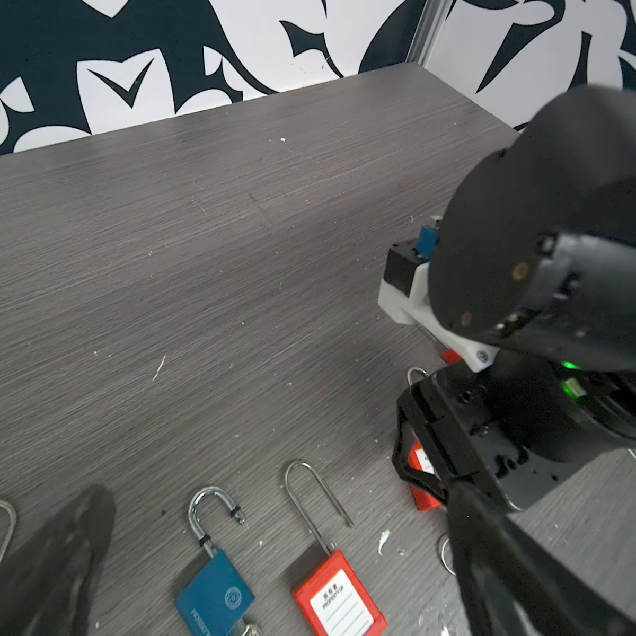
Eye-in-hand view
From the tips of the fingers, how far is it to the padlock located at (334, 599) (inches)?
6.9 inches.
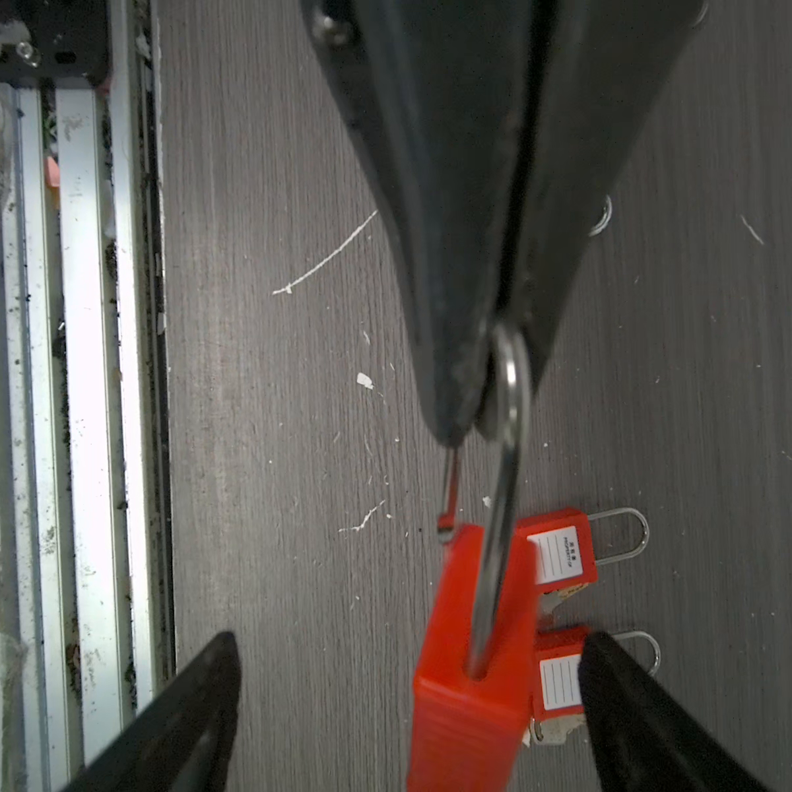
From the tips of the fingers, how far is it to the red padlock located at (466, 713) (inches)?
1.1 inches.
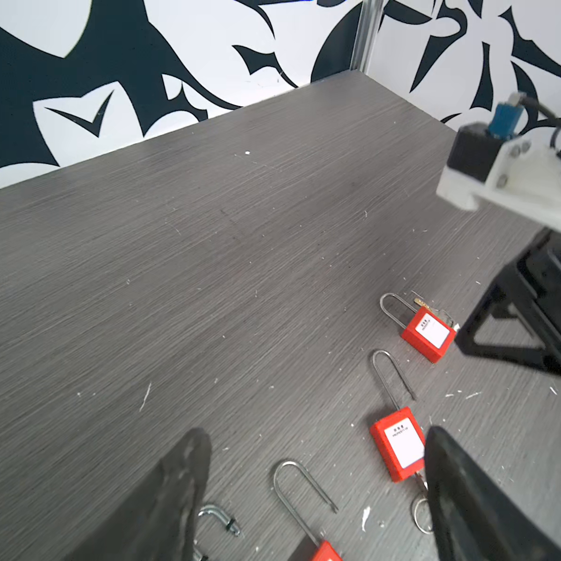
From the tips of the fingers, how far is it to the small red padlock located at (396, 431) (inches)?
8.6 inches.
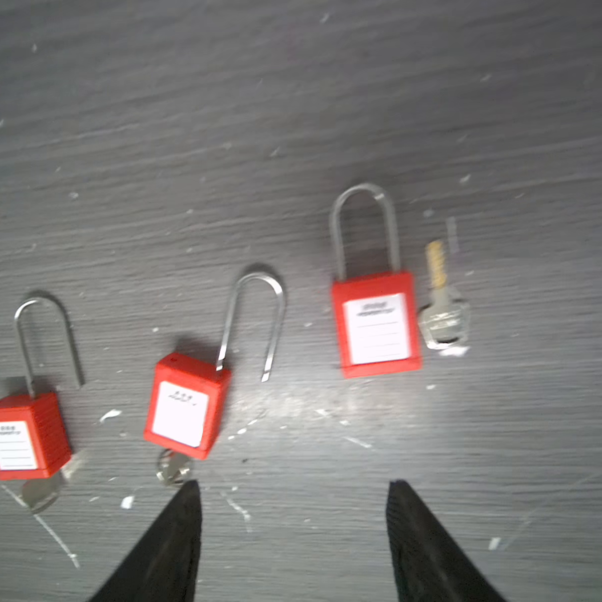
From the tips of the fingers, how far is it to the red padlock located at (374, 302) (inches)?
3.6 inches.
